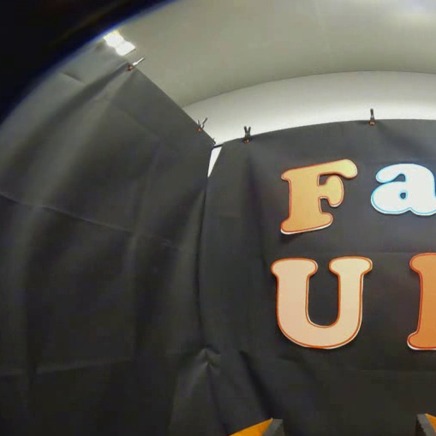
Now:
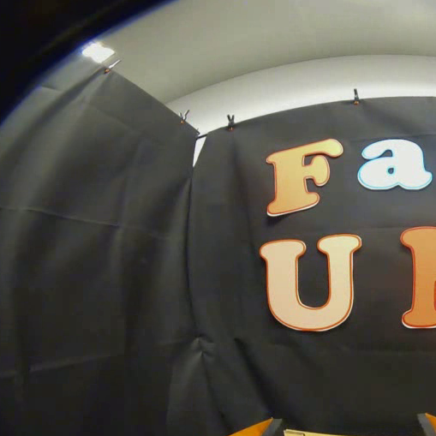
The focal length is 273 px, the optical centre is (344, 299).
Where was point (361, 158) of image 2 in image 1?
[374, 181]
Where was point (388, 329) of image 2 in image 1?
[393, 349]
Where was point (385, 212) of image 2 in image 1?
[396, 236]
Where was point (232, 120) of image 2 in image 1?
[249, 132]
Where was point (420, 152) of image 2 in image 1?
[431, 178]
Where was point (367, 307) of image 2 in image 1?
[373, 328]
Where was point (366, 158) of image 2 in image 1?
[379, 181]
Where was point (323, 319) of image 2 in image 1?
[331, 338]
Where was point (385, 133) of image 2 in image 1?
[399, 156]
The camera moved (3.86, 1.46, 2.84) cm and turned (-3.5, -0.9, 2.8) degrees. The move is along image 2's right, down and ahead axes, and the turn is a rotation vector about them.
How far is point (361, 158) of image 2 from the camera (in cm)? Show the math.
Match in image 1: (374, 181)
Lens distortion: too large to triangulate
Estimated depth ≈ 79.4 cm
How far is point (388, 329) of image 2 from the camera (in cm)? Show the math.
Match in image 1: (393, 349)
Lens distortion: too large to triangulate
Estimated depth ≈ 76.1 cm
